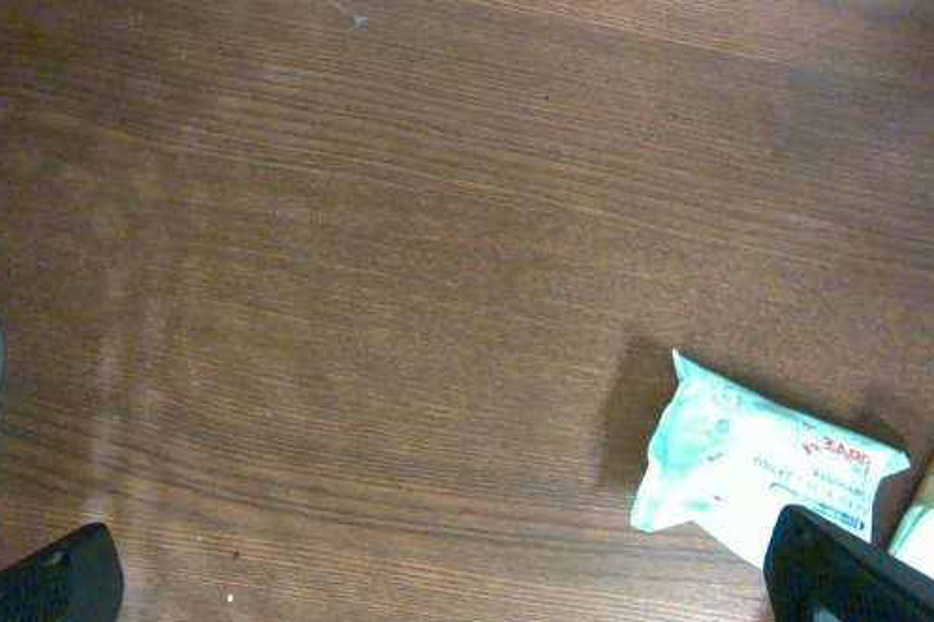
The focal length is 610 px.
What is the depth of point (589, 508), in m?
0.289
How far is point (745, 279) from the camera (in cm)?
30.7
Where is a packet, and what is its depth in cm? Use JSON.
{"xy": [748, 457], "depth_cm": 26.3}
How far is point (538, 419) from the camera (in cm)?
29.3
